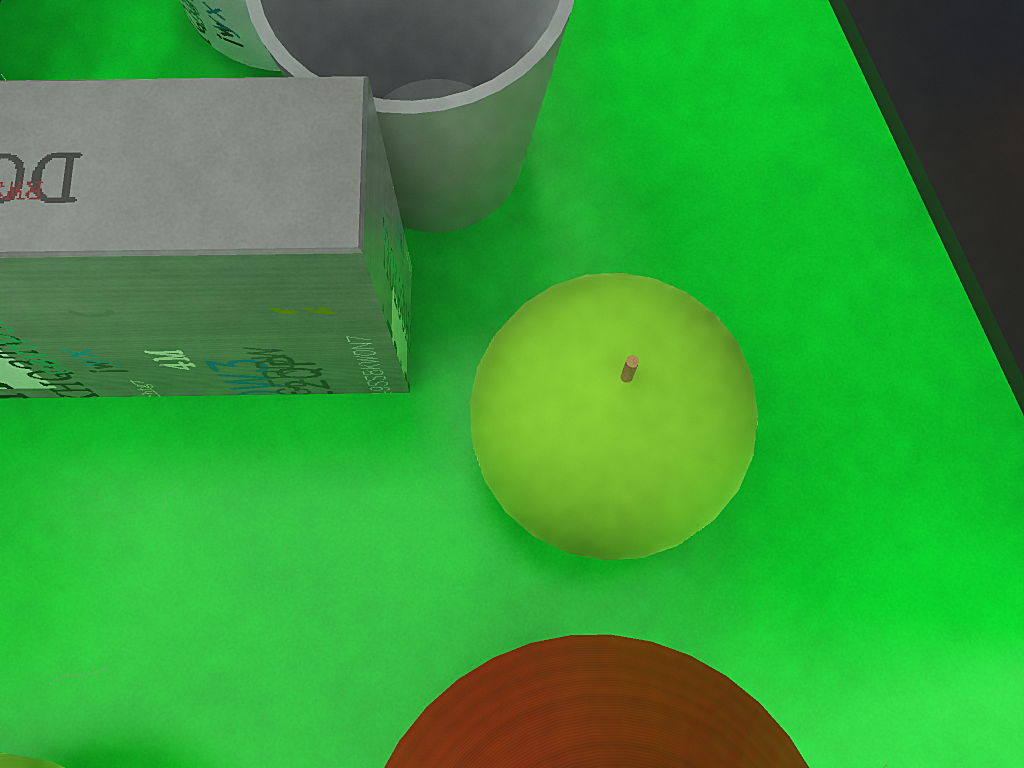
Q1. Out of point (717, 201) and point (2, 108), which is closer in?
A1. point (2, 108)

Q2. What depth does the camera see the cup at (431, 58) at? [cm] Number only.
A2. 28.0

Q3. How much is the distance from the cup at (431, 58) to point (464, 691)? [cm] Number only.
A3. 19.9

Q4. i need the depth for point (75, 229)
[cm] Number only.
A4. 17.9

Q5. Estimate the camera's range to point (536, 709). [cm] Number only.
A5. 12.3

